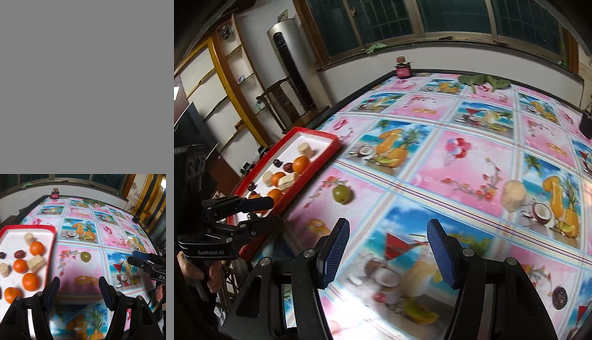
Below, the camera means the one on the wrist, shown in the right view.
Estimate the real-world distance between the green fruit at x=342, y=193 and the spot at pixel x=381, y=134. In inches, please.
6.0

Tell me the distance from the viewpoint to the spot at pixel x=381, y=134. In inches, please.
12.0

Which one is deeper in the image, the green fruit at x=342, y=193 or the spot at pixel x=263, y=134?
spot at pixel x=263, y=134

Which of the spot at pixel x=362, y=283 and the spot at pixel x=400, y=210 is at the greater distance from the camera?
spot at pixel x=400, y=210

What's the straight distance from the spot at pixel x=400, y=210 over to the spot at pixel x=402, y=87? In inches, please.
17.1

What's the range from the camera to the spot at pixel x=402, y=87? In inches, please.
18.1

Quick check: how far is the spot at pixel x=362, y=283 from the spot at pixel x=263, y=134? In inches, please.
84.1

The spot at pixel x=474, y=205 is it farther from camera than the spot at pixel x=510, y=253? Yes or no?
yes

